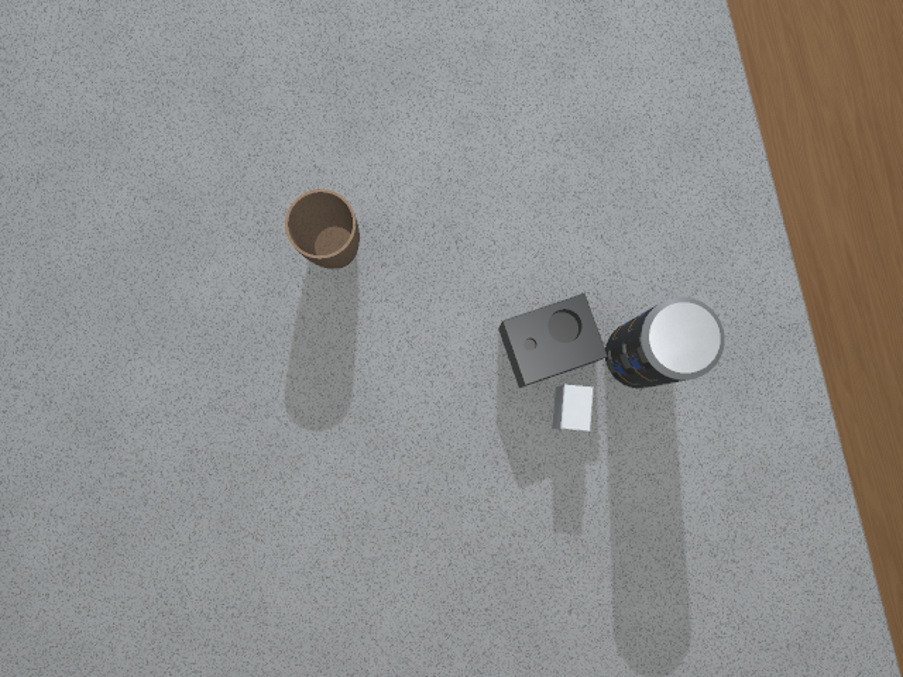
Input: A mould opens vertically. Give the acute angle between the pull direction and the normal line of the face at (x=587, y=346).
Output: around 0°
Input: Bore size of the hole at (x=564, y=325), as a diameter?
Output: around 2.5 centimetres
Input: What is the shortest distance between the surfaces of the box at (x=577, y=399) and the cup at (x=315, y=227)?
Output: around 18.2 centimetres
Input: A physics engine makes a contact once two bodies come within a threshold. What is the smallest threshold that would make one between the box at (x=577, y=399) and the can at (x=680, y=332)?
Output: around 2.5 centimetres
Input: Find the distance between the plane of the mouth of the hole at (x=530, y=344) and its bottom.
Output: around 0.8 centimetres
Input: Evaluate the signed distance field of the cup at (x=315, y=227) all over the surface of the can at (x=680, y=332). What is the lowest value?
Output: around 20.3 centimetres
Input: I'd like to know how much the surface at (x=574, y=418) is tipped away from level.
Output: around 0°
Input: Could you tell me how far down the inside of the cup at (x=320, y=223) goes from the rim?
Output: around 7.6 centimetres
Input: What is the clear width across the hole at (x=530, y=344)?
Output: around 0.9 centimetres
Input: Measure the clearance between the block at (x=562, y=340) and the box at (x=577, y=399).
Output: around 0.8 centimetres
